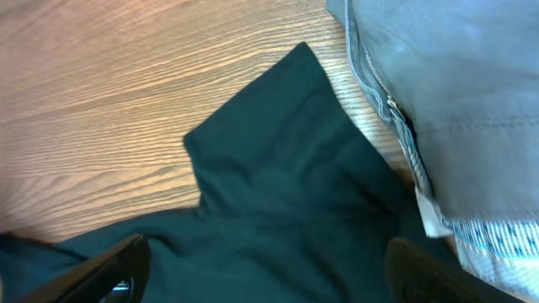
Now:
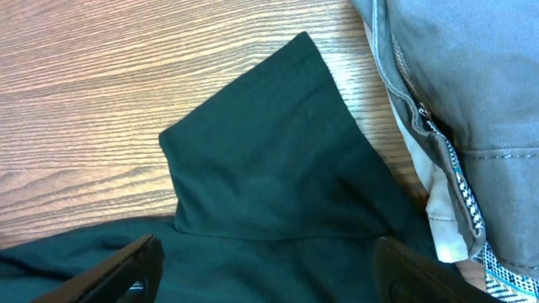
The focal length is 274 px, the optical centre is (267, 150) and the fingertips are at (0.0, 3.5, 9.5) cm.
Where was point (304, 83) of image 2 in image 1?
[304, 86]
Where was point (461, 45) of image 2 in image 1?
[406, 49]
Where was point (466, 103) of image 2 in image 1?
[409, 91]
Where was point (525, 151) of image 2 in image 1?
[451, 125]
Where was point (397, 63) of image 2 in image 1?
[368, 65]
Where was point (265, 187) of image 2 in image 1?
[274, 178]
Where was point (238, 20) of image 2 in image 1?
[246, 36]
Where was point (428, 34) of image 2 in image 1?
[383, 41]
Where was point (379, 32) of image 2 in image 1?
[351, 40]
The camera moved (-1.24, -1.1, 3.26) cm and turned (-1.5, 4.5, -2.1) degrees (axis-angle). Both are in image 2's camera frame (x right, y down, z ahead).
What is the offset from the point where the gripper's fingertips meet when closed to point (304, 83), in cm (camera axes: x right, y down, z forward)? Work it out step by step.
Match in image 1: (304, 86)
Lens distortion: small
Corrected for the turn = (304, 86) rotated by (1.5, -4.5, 2.1) degrees = (285, 80)
Disparity in x = 285 − 304 = -19 px
Pixels from centre = 285 − 267 = 18 px
Depth = (focal length × move right − pixels from centre × move ahead) ÷ disparity = (274 × (-1.24) − 18 × 3.26) ÷ (-19) = (-339.76 − 58.68) ÷ (-19) = -398.44 ÷ (-19) = 21.0 cm
Right of the camera = (x − centre x) × depth ÷ focal length = (304 − 267) × 21.0 ÷ 274 = 2.8 cm
Down from the camera = (y − centre y) × depth ÷ focal length = (83 − 150) × 21.0 ÷ 274 = -5.1 cm
Offset = (right, down, depth) − fingertips = (2.8, -5.1, 21.0) − (0.0, 3.5, 9.5) = (2.8, -8.6, 11.5) cm
Would closing now pinch that exact spot? no
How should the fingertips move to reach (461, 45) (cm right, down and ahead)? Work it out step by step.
Match in image 1: (406, 49)
Lens distortion: small
Corrected for the turn = (406, 49) rotated by (1.5, -4.5, 2.1) degrees = (385, 49)
Disparity in x = 385 − 461 = -76 px
Pixels from centre = 385 − 267 = 118 px
Depth = (focal length × move right − pixels from centre × move ahead) ÷ disparity = (274 × (-1.24) − 118 × 3.26) ÷ (-76) = (-339.76 − 384.68) ÷ (-76) = -724.44 ÷ (-76) = 9.5 cm
Right of the camera ≈ 6.9 cm
Down from the camera ≈ -3.7 cm
Offset = (right, down, depth) − fingertips = (6.9, -3.7, 9.5) − (0.0, 3.5, 9.5) = (6.9, -7.2, 0.0) cm
Would closing now pinch that exact spot? no
